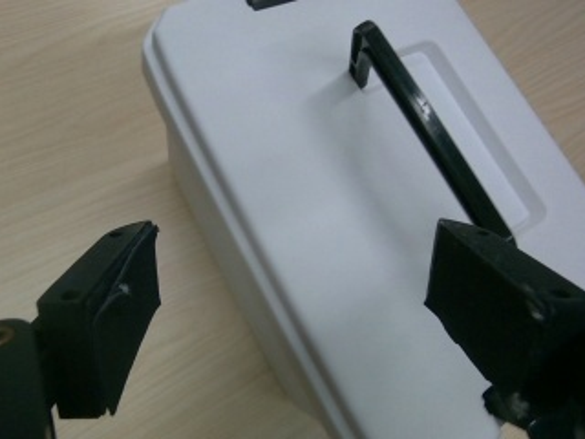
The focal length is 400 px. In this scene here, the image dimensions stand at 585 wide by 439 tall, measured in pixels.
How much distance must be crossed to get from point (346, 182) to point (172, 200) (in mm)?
163

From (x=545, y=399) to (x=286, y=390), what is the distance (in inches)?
8.79

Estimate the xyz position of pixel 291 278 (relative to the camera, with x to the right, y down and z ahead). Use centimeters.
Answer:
(-0.1, 2.4, 16.1)

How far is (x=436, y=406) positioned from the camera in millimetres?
163

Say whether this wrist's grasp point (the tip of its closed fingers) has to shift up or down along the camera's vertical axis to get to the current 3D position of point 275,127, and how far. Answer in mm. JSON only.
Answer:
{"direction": "up", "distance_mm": 48}

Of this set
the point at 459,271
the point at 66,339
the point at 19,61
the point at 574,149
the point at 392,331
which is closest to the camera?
the point at 66,339

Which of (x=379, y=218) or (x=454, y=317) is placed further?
(x=379, y=218)

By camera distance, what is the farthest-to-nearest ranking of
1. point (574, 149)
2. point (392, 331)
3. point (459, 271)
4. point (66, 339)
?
point (574, 149) > point (392, 331) > point (459, 271) > point (66, 339)

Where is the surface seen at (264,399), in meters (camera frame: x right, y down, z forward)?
(-0.020, 0.127, 0.278)

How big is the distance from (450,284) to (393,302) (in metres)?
0.08

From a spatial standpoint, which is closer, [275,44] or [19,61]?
[275,44]

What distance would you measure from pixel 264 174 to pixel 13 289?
0.20 meters

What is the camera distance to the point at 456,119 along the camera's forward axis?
0.705 ft

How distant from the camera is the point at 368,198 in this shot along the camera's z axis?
181 millimetres

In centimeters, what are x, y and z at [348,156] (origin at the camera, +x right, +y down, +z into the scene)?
(2.5, -2.9, 18.3)

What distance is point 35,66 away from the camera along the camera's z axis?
285 mm

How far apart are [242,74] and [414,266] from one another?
0.375 feet

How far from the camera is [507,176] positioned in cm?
21.4

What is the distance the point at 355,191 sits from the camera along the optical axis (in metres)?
0.18

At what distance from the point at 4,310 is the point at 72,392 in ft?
0.75

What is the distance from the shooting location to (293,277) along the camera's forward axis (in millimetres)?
161

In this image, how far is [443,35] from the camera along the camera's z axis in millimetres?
221

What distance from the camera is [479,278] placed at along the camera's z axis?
8.4cm

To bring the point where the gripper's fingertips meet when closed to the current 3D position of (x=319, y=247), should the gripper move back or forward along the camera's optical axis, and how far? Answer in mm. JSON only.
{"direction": "forward", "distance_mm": 54}

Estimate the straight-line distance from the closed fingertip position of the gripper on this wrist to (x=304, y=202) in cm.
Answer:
5.9

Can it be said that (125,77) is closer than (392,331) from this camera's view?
No

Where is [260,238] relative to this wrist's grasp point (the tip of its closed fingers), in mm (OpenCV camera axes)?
(-12, 0, 47)
